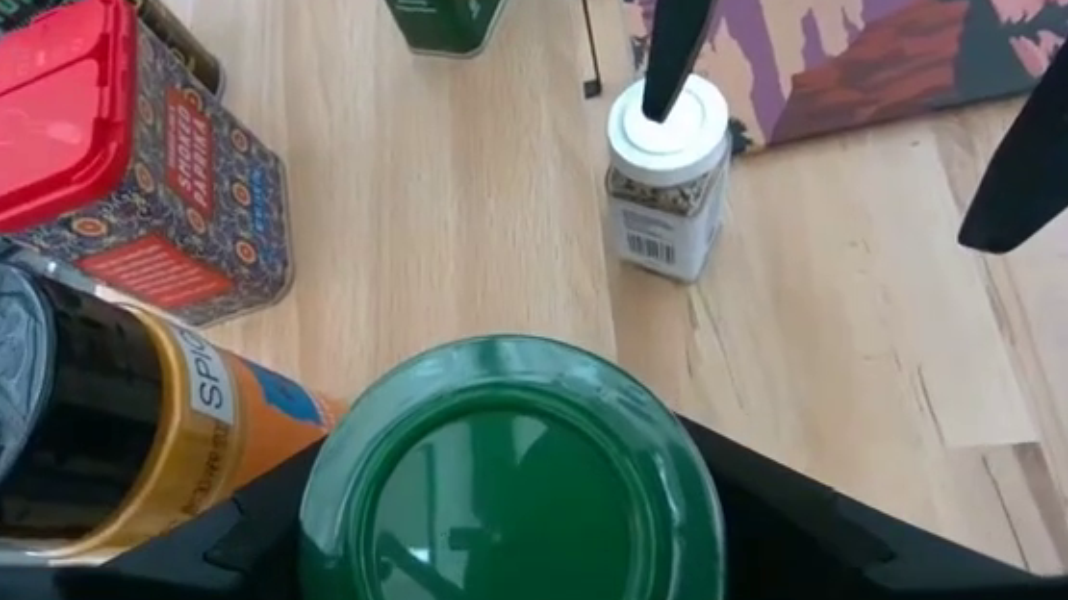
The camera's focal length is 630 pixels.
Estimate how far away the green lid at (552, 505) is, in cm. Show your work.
Actual size: about 4.7 cm
Endpoints: (303, 505), (716, 505)
Apparent size = 716 - 303 = 413 px
Distance from the camera = focal length * actual size / apparent size = 630 * 4.7 / 413 = 7.2 cm
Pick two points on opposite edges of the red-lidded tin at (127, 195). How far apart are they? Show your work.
Actual size: about 6.9 cm
Endpoints: (92, 274), (186, 69)
Apparent size = sqrt((186 - 92)^2 + (274 - 69)^2) = 226 px
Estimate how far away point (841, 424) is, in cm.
28.1
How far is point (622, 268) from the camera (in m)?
0.335
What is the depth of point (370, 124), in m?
0.228
